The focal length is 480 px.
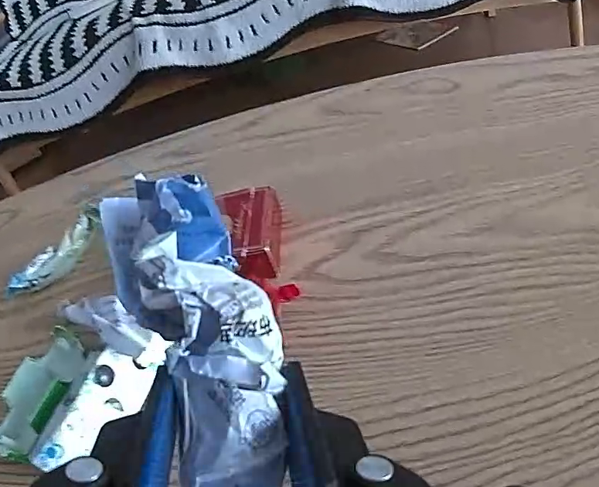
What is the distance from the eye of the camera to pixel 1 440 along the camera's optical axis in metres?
0.20

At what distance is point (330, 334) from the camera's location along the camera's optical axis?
0.23m

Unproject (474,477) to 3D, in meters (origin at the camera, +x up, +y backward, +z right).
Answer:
(-0.090, -0.162, 0.072)

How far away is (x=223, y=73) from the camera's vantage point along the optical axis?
3.209 feet

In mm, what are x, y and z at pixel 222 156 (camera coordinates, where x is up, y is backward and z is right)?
(70, -376, -61)

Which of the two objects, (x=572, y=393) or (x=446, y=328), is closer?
(x=572, y=393)

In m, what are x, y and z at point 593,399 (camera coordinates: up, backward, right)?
(-0.063, -0.168, 0.129)

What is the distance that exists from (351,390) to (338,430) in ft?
0.39

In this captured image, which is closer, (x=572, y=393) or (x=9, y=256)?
(x=572, y=393)

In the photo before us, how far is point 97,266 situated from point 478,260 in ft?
0.83

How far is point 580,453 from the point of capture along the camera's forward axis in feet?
0.51

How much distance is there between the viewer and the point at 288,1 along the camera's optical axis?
886 mm

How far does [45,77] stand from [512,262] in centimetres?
105.7

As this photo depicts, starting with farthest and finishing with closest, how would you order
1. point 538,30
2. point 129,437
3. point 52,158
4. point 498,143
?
point 52,158
point 538,30
point 498,143
point 129,437

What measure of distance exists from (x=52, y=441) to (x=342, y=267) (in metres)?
0.17

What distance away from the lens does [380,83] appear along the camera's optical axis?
39.1 centimetres

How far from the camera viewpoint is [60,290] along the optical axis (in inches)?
12.27

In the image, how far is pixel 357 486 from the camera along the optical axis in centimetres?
7.4

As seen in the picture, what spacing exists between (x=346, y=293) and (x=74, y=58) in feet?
3.15

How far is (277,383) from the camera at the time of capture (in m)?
0.11

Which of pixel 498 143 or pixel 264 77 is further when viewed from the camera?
pixel 264 77

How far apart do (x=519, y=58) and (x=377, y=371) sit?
1.054 feet

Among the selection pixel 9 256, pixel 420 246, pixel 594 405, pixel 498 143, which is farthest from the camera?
pixel 9 256
